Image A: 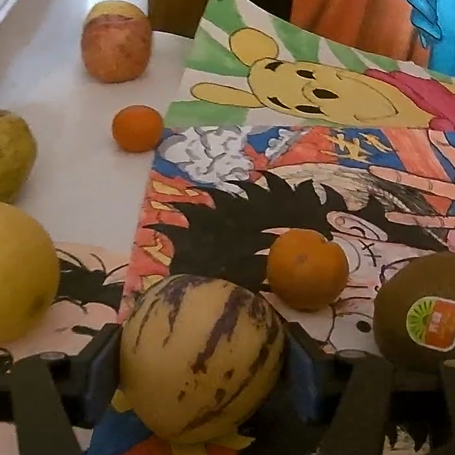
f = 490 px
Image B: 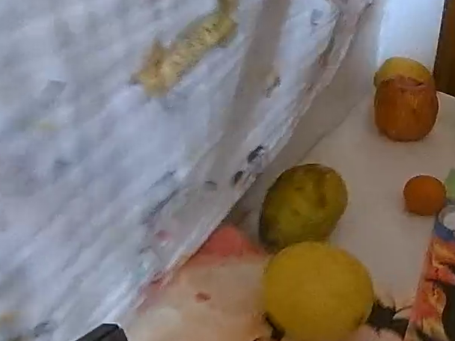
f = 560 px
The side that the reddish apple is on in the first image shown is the left.
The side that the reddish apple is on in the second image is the right.
